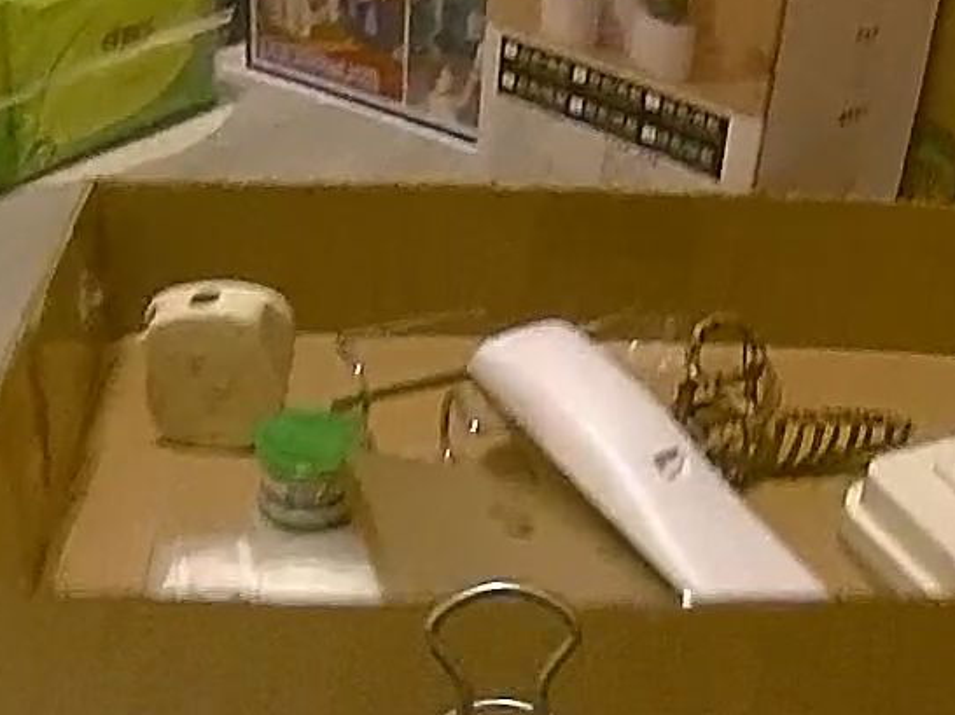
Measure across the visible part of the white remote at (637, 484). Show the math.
Actual size ≈ 3.4 cm
Endpoints: (605, 516), (688, 437)
Size in the image = sqrt((688 - 605)^2 + (516 - 437)^2) = 115 px
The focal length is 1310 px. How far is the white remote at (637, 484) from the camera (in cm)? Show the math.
Depth = focal length * actual size / size in the image = 1310 * 3.4 / 115 = 38.7 cm
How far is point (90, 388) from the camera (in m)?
0.415
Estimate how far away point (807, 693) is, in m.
0.293
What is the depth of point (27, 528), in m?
0.339
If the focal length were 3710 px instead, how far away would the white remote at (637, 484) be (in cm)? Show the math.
Depth = focal length * actual size / size in the image = 3710 * 3.4 / 115 = 109.7 cm
